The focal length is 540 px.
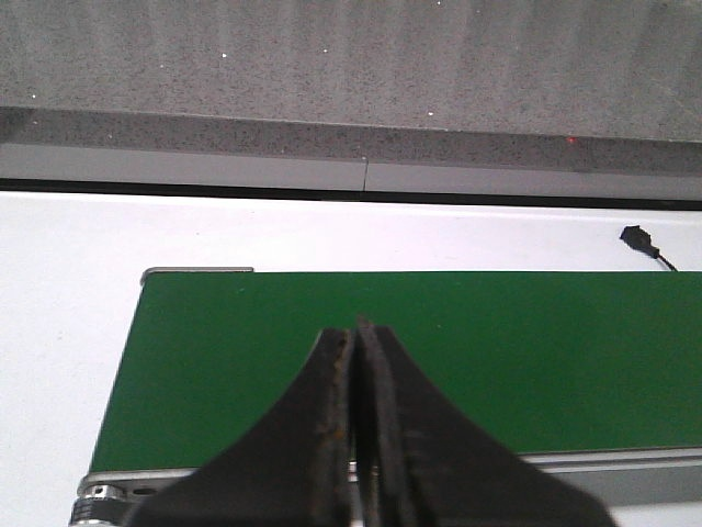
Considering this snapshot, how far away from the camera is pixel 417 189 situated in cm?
60.6

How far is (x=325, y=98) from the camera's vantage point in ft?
1.883

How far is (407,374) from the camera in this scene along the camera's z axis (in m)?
0.097

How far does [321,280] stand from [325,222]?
0.173 metres

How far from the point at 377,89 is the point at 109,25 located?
35.4 cm

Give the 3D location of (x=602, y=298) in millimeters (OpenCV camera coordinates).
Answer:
(190, 45, 411)

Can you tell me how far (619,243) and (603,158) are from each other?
0.092 m

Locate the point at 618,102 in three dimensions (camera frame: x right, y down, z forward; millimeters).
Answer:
(308, -158, 628)

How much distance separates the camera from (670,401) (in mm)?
341

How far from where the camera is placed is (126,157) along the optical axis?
554 mm

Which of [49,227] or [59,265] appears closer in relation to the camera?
[59,265]

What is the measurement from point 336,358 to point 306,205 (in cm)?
48.8

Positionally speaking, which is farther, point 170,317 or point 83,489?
point 170,317

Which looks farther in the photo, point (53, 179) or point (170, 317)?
point (53, 179)

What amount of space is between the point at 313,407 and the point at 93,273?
0.457 m

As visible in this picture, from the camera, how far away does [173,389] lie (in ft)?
1.057

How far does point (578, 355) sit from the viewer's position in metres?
0.366

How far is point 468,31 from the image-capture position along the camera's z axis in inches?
30.67

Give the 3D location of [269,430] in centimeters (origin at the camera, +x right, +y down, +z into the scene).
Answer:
(-1.2, 2.7, 7.6)

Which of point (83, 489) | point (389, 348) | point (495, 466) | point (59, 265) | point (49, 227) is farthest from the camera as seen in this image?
point (49, 227)

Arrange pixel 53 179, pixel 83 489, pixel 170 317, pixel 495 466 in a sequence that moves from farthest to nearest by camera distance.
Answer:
pixel 53 179, pixel 170 317, pixel 83 489, pixel 495 466

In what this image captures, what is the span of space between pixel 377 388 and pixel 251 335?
27.7cm

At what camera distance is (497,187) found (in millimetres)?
608
